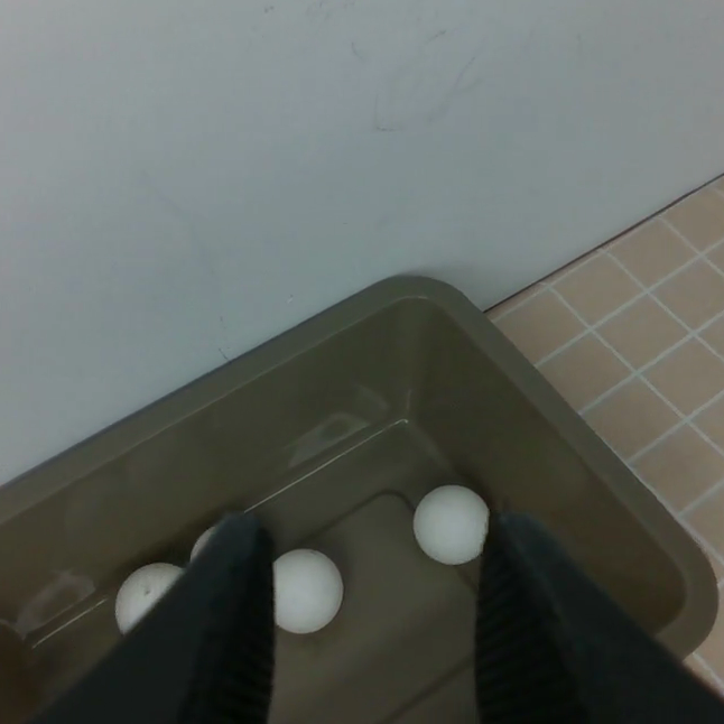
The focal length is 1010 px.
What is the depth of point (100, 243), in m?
0.391
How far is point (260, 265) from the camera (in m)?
0.464
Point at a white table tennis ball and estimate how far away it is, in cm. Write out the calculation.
Position in the image: (448, 520)
Endpoints: (441, 562), (459, 486)
Span in the image = sqrt((459 - 441)**2 + (562 - 486)**2) = 78 px
Real span ~ 3.9 cm
Distance = focal length * real span / span in the image = 1010 * 3.9 / 78 = 50.5 cm
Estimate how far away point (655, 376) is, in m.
0.607
